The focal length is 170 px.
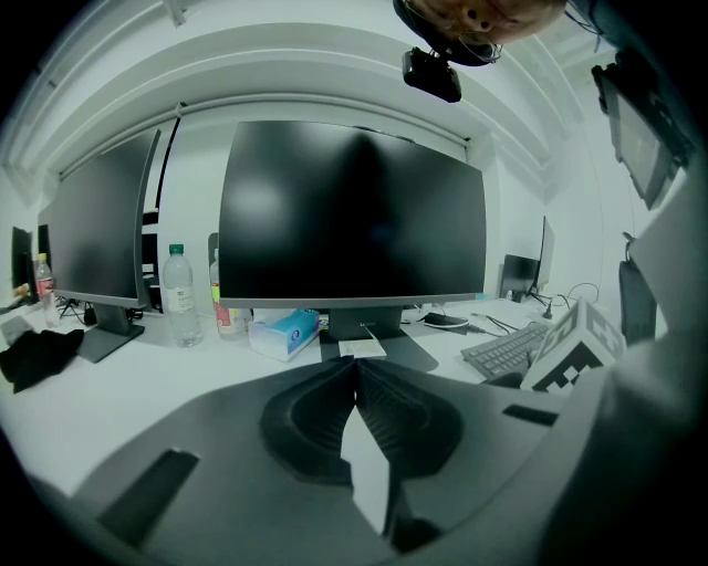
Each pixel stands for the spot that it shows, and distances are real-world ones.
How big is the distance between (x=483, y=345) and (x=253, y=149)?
1.863 ft

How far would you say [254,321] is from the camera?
0.296 meters

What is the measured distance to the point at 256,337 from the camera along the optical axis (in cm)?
28.6

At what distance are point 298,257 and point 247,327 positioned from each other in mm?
252

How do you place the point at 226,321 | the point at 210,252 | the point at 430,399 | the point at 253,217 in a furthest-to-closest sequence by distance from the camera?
the point at 210,252 > the point at 226,321 > the point at 253,217 > the point at 430,399

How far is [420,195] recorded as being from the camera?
0.894 ft

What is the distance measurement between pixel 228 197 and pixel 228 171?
1.73 inches

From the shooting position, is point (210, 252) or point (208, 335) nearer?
point (208, 335)

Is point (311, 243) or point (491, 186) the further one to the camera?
point (491, 186)

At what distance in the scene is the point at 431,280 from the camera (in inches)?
11.71

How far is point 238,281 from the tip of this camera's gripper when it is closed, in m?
0.218

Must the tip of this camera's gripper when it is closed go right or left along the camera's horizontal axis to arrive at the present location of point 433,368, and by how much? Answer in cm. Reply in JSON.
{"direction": "right", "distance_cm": 13.4}

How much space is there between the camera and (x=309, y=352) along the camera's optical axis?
0.316m

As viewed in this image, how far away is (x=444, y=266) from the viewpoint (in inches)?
11.87

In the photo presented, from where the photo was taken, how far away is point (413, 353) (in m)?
0.310

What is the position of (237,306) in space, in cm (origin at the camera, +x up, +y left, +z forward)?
(-4.1, 17.8, 22.2)

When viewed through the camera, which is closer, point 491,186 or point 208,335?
point 208,335

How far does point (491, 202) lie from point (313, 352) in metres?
1.124

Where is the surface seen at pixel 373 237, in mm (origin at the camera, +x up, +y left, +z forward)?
(69, -30, 261)

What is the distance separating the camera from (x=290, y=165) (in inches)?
8.52

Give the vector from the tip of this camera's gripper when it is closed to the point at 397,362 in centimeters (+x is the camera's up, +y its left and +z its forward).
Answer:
(-9.7, -7.1, 17.2)

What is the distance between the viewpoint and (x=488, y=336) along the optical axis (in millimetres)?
377

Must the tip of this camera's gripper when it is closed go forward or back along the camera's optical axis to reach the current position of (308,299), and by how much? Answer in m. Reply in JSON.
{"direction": "forward", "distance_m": 0.137}

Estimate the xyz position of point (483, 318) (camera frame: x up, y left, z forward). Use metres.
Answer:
(-0.141, -0.466, 0.505)

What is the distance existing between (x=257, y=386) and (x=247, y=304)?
0.208m

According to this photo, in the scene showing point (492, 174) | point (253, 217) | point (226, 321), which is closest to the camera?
point (253, 217)

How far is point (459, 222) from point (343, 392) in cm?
36.0
